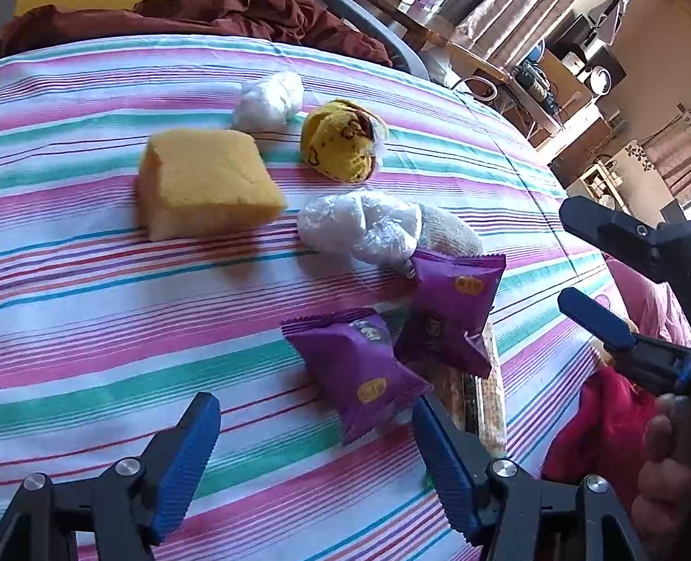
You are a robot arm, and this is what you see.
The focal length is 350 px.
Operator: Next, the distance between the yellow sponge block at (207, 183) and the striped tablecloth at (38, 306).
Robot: It comes to 0.101 metres.
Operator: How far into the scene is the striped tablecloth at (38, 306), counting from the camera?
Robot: Depth: 0.110 metres.
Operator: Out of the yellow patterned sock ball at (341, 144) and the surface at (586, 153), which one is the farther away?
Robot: The surface at (586, 153) is farther.
